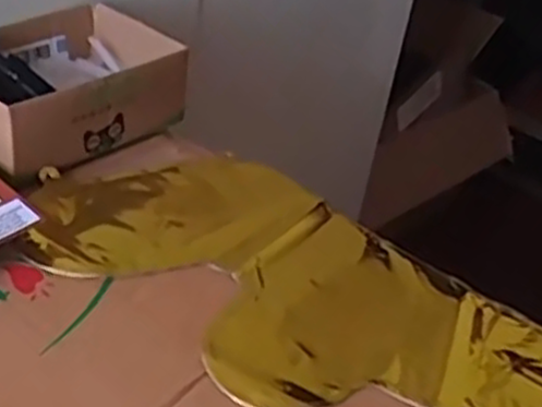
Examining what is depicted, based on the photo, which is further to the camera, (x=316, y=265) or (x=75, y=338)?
(x=316, y=265)

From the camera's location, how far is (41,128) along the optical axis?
611mm

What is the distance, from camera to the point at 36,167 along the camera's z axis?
2.060ft

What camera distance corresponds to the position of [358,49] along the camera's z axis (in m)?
1.957

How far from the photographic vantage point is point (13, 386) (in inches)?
18.71

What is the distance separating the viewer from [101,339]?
20.46 inches

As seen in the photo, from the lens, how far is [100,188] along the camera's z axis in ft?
2.133

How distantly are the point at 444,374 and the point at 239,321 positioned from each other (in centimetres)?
12.9

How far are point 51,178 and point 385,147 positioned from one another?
147.3 centimetres

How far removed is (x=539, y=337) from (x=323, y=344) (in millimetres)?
148

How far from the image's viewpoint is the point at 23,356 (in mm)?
497

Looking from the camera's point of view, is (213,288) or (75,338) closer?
(75,338)

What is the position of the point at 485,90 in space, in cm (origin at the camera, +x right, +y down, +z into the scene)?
(54.2, -28.9, 221.5)

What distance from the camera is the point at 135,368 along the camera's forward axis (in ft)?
1.655

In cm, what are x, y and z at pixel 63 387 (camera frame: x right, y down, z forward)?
(-12.0, 10.7, 48.1)

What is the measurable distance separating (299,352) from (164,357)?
8.4 cm

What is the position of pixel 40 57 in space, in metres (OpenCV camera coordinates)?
(-0.205, -0.130, 0.734)

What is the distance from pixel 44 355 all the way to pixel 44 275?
2.86 inches

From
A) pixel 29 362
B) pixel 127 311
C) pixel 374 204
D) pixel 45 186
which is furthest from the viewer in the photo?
pixel 374 204

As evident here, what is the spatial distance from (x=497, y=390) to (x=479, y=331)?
1.70 inches

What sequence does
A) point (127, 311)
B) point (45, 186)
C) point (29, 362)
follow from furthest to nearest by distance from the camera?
point (45, 186), point (127, 311), point (29, 362)

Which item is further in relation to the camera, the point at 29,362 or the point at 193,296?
the point at 193,296

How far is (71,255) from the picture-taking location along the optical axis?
574mm
